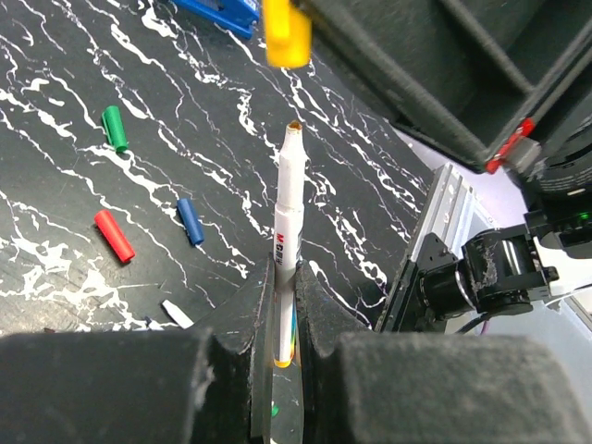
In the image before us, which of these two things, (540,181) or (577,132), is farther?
(540,181)

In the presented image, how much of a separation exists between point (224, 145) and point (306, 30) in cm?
31.7

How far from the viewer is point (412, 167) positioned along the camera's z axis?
23.17 inches

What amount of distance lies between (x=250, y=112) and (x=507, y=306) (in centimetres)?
35.2

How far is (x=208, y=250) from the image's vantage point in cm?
32.9

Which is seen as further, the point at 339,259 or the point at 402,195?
the point at 402,195

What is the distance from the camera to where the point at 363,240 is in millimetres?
450

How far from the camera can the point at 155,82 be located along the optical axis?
0.372m

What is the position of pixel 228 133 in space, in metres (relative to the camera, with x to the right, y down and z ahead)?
(-0.067, -0.099, 0.397)

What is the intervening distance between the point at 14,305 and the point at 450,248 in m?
0.530

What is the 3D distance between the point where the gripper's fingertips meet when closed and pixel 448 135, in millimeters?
79

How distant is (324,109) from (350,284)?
0.255 meters

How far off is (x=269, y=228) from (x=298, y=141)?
0.272 metres

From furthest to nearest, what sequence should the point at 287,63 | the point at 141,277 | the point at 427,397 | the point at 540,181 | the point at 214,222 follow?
the point at 214,222
the point at 141,277
the point at 540,181
the point at 287,63
the point at 427,397

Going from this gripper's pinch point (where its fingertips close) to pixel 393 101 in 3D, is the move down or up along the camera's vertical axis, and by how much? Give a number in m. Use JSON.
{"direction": "up", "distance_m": 0.054}

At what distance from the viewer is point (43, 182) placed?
0.274 meters

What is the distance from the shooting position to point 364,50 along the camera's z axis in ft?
0.281

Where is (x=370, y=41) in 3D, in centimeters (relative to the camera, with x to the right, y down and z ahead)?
(1.9, -4.3, 8.5)

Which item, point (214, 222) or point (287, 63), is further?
point (214, 222)

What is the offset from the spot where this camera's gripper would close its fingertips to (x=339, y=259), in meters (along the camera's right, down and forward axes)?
(0.058, 0.021, 0.265)

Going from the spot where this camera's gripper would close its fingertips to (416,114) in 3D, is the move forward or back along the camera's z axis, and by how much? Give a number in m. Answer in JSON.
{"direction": "back", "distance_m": 0.048}

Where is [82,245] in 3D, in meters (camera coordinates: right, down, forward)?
(-0.156, 0.016, 0.272)

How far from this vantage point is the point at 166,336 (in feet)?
0.118

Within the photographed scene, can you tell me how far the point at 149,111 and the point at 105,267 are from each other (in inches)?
6.43

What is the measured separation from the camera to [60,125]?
0.299 m

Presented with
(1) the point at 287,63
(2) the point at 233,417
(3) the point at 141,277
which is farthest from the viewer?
(3) the point at 141,277

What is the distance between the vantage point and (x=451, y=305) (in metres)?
0.428
